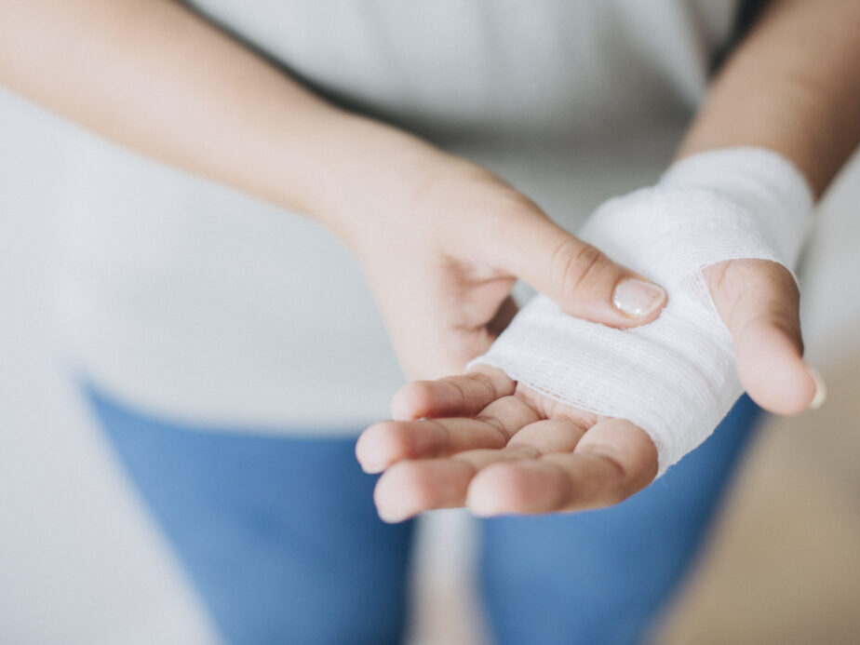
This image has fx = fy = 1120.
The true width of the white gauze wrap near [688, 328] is 83 mm.
